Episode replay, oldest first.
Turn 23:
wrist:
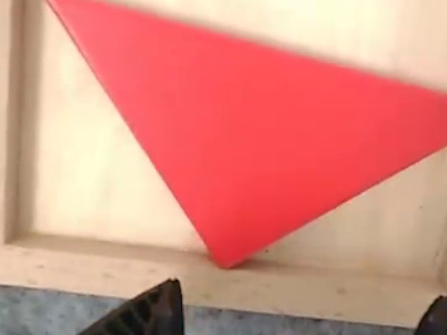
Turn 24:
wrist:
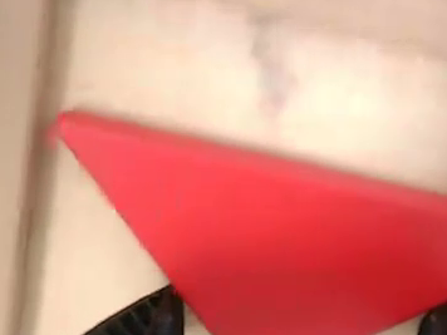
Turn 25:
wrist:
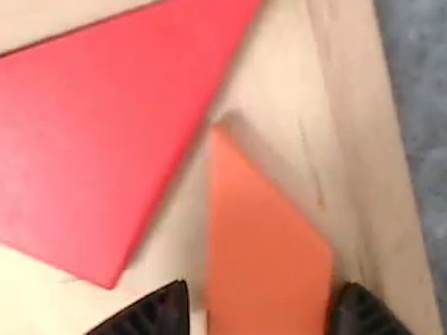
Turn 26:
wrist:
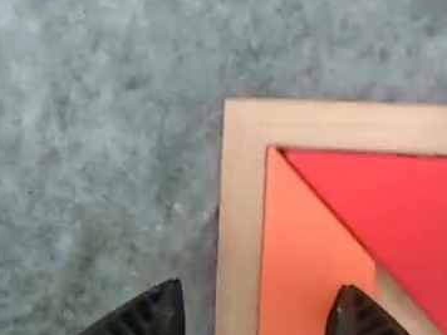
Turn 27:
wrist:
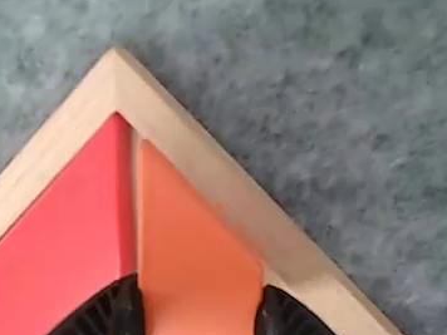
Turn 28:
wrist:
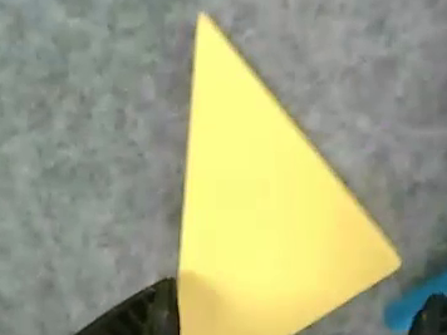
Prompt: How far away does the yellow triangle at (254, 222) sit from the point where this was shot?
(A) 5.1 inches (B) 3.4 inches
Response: A

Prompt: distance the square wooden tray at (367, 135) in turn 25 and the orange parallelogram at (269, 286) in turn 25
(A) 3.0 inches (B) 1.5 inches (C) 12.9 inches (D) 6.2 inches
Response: B

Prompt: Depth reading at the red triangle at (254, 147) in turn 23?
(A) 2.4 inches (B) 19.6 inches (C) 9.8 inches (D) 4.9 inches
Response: D

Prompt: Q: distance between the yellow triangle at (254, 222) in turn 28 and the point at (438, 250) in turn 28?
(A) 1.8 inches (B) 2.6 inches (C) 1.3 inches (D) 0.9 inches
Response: A

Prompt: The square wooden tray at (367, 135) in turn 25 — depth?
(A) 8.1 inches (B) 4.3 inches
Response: B

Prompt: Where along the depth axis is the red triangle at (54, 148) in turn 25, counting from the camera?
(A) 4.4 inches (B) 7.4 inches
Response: A

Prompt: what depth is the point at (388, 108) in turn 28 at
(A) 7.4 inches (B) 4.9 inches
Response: B

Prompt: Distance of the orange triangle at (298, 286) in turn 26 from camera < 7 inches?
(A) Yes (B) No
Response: A

